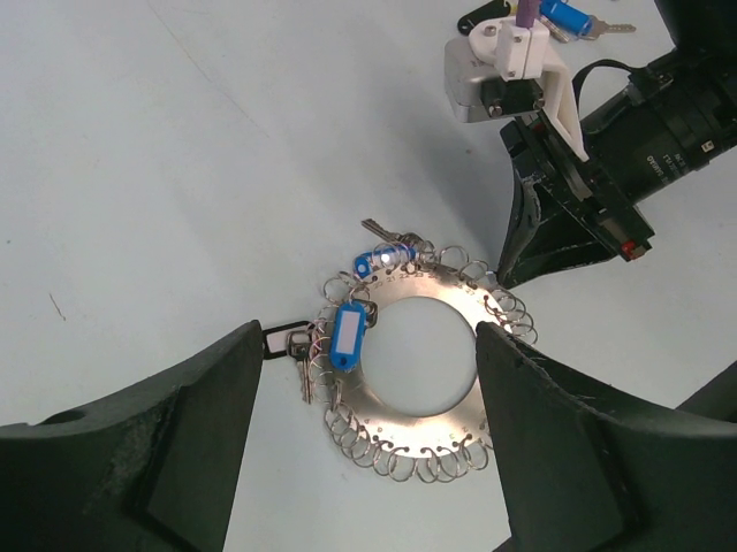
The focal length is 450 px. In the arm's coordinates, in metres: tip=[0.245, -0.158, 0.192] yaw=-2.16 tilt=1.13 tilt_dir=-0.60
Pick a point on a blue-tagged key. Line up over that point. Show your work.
Blue-tagged key: pixel (349, 332)
Where the gripper would land: (366, 366)
Gap right in the picture ~ -0.012 m
Gap up in the picture ~ 0.022 m
Picture right, in the arm's axes = (cos(yaw), sin(yaw)) = (cos(-2.16), sin(-2.16)) = (-0.556, -0.831)
Picture up, in the arm's axes = (-sin(yaw), cos(yaw)) = (0.831, -0.556)
Move = gap right * picture right + gap up * picture up = -0.012 * (-0.556, -0.831) + 0.022 * (0.831, -0.556) = (0.025, -0.002) m
Goal = tip + move = (0.245, -0.158) + (0.025, -0.002) = (0.270, -0.160) m
Length of the move = sqrt(0.025**2 + (-0.002)**2) = 0.025 m
Lined up before moving (within 0.02 m)? 0.025 >= 0.02, so no
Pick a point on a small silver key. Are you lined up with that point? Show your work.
Small silver key: pixel (600, 28)
Where the gripper would land: (366, 366)
Gap right in the picture ~ 0.204 m
Gap up in the picture ~ 0.288 m
Picture right, in the arm's axes = (cos(yaw), sin(yaw)) = (cos(-2.16), sin(-2.16)) = (-0.556, -0.831)
Picture up, in the arm's axes = (-sin(yaw), cos(yaw)) = (0.831, -0.556)
Move = gap right * picture right + gap up * picture up = 0.204 * (-0.556, -0.831) + 0.288 * (0.831, -0.556) = (0.126, -0.330) m
Goal = tip + move = (0.245, -0.158) + (0.126, -0.330) = (0.371, -0.488) m
Length of the move = sqrt(0.126**2 + (-0.330)**2) = 0.353 m
Lined up (within 0.02 m)? 0.353 >= 0.02, so no
